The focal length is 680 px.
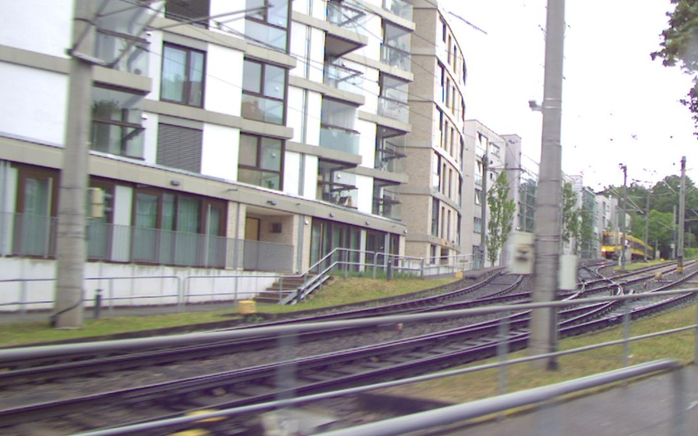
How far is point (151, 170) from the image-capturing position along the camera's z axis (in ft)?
72.3

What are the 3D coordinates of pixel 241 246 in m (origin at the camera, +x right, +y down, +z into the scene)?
(-3.87, 1.02, 25.39)

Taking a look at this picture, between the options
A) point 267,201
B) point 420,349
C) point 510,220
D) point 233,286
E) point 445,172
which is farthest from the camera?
point 510,220

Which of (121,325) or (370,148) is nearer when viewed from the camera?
(121,325)

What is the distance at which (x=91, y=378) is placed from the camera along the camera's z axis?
370 inches

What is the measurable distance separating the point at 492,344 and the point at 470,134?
5651 centimetres

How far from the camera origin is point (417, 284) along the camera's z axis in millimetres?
25831

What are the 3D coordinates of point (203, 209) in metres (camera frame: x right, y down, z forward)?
(-4.95, -0.25, 24.05)

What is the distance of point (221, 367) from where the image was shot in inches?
387

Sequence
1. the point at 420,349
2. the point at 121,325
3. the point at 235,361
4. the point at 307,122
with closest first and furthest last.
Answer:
the point at 235,361 → the point at 420,349 → the point at 121,325 → the point at 307,122

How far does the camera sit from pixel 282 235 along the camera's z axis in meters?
28.4

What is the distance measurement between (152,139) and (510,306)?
21.2 metres

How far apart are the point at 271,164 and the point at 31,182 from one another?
9979 mm

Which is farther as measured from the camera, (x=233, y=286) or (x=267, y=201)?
(x=267, y=201)

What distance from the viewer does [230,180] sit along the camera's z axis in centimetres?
2504

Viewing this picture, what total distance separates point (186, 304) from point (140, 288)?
5.03 ft

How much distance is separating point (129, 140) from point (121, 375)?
16.2 metres

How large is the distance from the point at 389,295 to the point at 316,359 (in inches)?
478

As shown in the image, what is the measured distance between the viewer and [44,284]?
16860 mm

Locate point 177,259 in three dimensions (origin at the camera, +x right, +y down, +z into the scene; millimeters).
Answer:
(-4896, 1171, 20136)

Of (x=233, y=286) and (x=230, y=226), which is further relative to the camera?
(x=230, y=226)

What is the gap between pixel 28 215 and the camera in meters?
16.6

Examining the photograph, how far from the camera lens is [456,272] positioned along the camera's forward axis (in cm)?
3281
